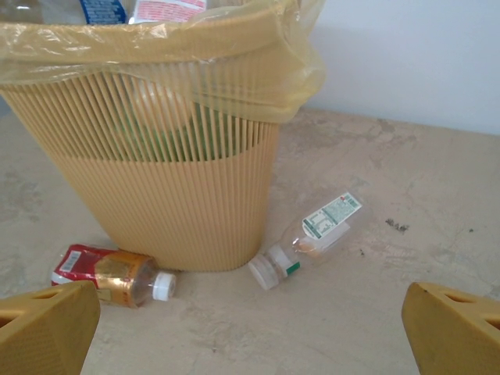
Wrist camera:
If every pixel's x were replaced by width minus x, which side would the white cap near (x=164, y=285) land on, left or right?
right

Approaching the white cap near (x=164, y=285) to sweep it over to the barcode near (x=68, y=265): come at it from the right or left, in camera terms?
right

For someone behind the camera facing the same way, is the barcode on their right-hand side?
no

